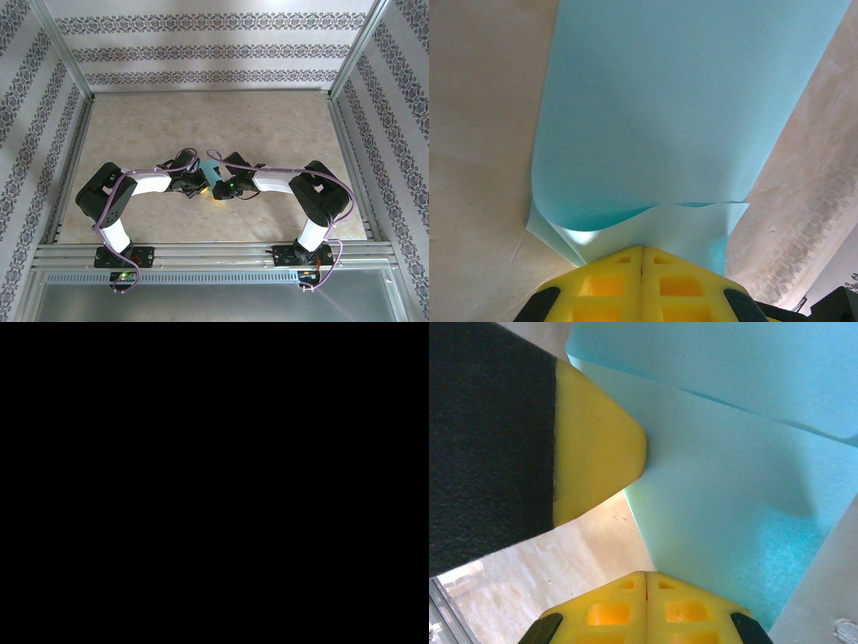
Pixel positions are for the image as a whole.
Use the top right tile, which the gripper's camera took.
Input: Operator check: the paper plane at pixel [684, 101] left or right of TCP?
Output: right
